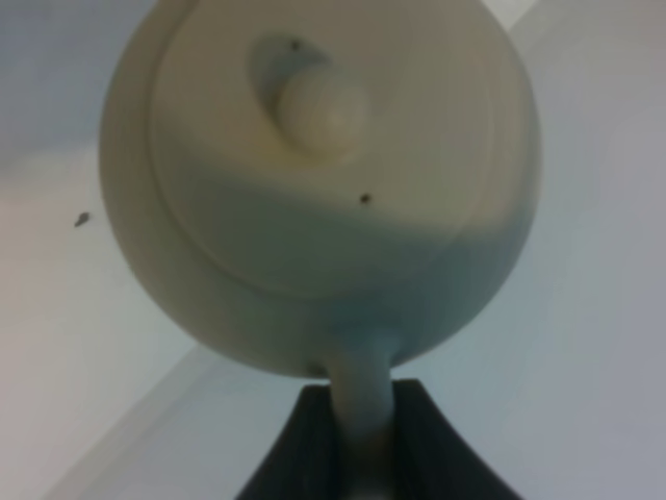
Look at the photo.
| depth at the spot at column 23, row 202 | 24.4 centimetres |
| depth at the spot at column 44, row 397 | 36.4 centimetres |
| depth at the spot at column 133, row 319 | 37.7 centimetres |
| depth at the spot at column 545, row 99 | 45.6 centimetres |
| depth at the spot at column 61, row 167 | 24.5 centimetres |
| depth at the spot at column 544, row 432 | 46.4 centimetres |
